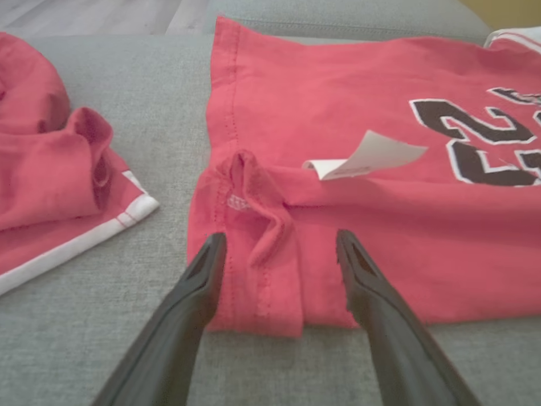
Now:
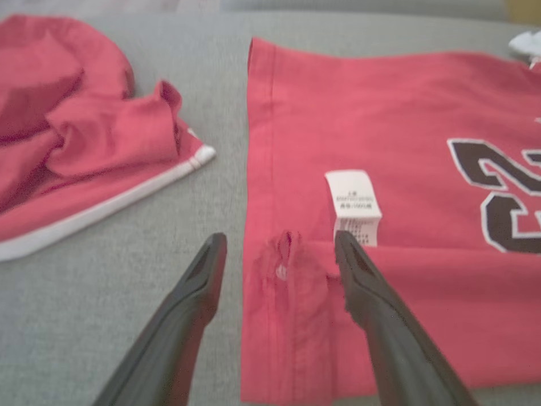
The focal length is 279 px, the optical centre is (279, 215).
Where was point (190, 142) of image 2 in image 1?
[123, 190]
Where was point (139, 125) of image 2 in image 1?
[49, 169]
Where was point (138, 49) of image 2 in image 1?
[88, 71]
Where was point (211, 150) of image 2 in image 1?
[153, 201]
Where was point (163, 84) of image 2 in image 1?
[86, 112]
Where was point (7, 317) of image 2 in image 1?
out of view
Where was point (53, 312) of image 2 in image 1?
out of view
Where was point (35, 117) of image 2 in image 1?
out of view
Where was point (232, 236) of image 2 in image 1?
hidden
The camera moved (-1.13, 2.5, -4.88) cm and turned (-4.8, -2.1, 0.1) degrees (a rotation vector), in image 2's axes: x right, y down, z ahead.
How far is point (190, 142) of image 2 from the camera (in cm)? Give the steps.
Same point in image 1: (123, 190)
Lens distortion: small
Without the rotation = (123, 190) rotated by (4.8, 2.1, -0.1) degrees = (134, 167)
Parallax in x = 134 - 190 = -56 px
Pixels from centre = 134 - 279 = -145 px
Depth = (focal length * move right - pixels from centre * move ahead) / parallax = (279 * (-1.13) - (-145) * (-4.88)) / (-56) = (-315.27 - 707.6) / (-56) = -1022.87 / (-56) = 18.3 cm
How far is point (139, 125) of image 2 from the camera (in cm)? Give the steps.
Same point in image 1: (49, 169)
Lens distortion: too large to triangulate
Estimated depth ≈ 17.1 cm
